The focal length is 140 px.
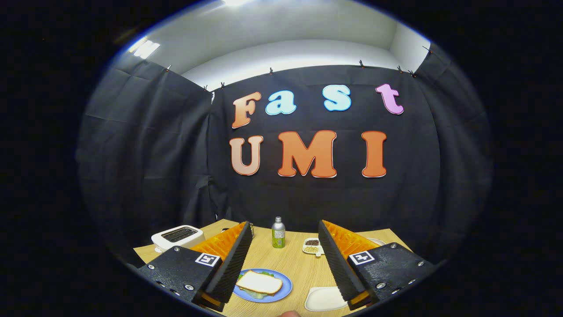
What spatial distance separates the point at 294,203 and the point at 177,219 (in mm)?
967

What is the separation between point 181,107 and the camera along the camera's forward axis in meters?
0.928

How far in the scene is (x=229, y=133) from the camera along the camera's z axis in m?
1.135

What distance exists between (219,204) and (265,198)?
51.0 cm

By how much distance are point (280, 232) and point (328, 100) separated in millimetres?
969

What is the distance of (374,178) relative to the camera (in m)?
0.763

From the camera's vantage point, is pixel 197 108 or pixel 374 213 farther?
pixel 197 108

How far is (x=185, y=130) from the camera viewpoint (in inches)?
39.18

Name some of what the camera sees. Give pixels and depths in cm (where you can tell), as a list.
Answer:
- white toaster (178, 237): 35.8 cm
- blue plate (283, 288)
- white tray (325, 298)
- table (299, 263): 47.0 cm
- small green bottle (278, 233): 60.5 cm
- little white dish (312, 247): 58.8 cm

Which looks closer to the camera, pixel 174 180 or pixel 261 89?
pixel 174 180

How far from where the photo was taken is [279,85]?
40.02 inches

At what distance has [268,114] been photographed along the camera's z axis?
1.015 metres

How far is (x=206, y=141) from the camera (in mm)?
1214

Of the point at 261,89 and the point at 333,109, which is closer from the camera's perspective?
the point at 333,109

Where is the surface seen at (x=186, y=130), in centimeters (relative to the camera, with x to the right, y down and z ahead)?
(-85.3, -33.6, 100.8)

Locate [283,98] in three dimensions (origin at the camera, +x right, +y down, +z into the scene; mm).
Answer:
(-10, -566, 986)

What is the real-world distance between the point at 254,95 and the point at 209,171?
34.21 inches

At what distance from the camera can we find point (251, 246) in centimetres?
61.3
